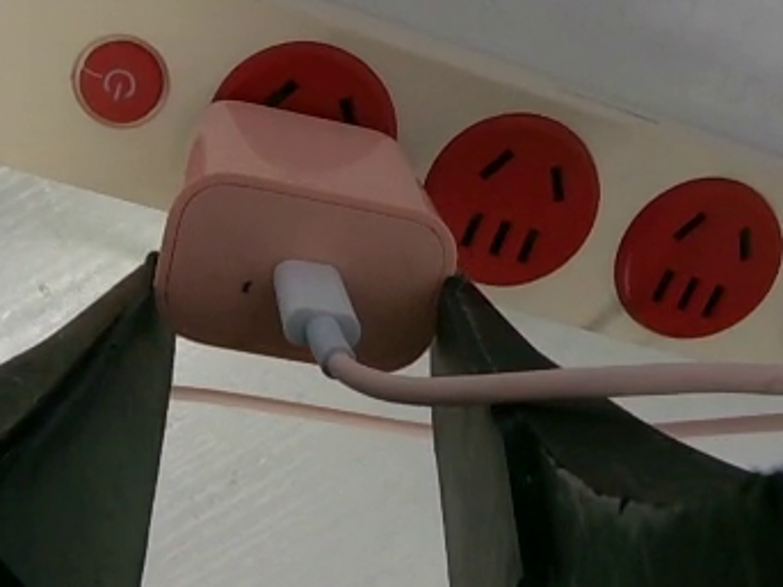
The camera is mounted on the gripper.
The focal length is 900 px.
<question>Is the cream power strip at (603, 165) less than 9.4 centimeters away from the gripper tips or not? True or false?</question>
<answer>true</answer>
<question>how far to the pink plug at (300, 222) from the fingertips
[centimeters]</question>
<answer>2.5 centimeters</answer>
